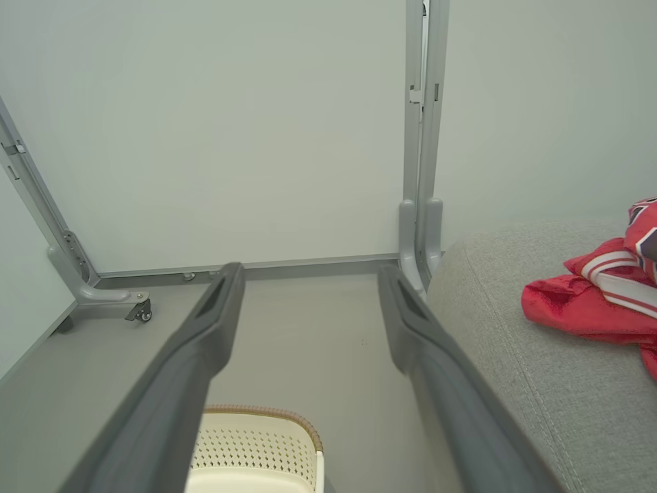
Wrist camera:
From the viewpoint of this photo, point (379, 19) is 66.1 centimetres away.
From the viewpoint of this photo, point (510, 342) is 35.2 centimetres away.
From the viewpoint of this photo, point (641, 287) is 28.5 centimetres away.
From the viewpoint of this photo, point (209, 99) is 73.0 centimetres away.
